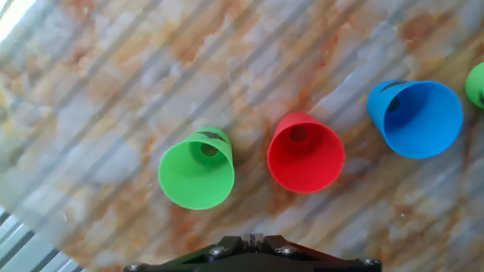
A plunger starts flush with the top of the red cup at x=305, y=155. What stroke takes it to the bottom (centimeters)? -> 9.2 centimeters
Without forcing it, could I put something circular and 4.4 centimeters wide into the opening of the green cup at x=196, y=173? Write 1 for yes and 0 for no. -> 1
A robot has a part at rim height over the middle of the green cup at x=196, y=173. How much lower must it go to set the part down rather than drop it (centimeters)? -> 9.4 centimeters
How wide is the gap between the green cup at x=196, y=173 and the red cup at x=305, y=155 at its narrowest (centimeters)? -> 3.6 centimeters
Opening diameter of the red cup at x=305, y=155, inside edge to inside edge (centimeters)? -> 6.9 centimeters
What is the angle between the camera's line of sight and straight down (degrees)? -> 15 degrees
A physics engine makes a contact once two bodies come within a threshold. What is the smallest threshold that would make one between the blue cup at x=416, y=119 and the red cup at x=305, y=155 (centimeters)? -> 3.6 centimeters
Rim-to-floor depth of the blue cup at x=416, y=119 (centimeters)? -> 9.2 centimeters
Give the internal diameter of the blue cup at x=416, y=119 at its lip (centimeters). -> 6.9 centimeters
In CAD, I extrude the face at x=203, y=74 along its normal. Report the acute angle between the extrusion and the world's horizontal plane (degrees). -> 90 degrees
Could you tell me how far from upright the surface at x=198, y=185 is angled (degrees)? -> 6 degrees
